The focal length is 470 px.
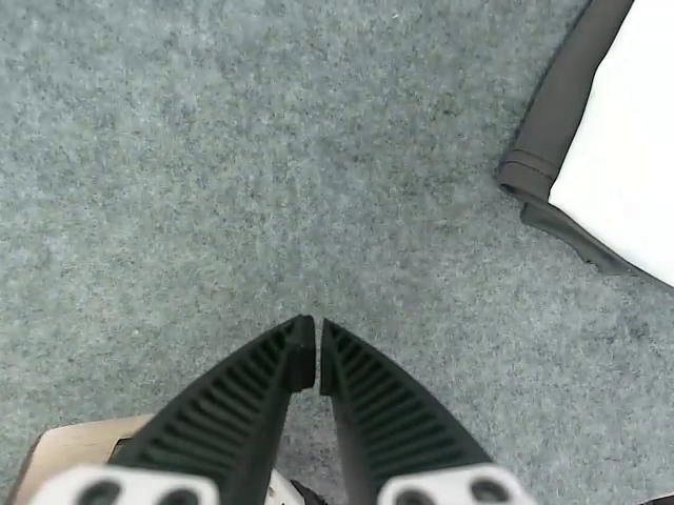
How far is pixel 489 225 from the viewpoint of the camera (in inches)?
10.36

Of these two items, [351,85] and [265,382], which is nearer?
[265,382]

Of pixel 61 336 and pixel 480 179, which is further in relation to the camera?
pixel 480 179

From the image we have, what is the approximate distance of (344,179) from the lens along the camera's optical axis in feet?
0.813

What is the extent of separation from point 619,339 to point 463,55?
186mm

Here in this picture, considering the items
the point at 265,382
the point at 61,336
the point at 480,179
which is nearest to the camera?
the point at 265,382

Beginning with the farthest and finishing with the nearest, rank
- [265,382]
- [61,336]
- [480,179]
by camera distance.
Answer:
[480,179] > [61,336] > [265,382]

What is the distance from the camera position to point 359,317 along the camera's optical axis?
9.90 inches

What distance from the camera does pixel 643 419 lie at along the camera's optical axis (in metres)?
0.286

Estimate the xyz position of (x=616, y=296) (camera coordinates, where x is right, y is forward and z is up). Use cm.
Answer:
(15.8, 27.9, -2.5)

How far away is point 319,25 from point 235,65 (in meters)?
0.047

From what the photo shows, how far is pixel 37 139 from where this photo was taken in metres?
0.224

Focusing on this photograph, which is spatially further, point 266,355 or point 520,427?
point 520,427

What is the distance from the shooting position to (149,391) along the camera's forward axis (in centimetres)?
23.6

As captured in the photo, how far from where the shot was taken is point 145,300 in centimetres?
23.4

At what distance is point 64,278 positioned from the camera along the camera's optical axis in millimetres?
229

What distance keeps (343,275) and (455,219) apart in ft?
0.226

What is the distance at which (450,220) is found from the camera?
259mm

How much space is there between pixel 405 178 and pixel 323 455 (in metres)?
0.152

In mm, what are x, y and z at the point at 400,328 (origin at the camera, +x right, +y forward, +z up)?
(29, 256, -41)

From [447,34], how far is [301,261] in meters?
0.142

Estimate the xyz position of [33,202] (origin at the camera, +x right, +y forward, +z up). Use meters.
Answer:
(-0.148, 0.225, 0.024)

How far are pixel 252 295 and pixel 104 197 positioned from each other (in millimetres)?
85
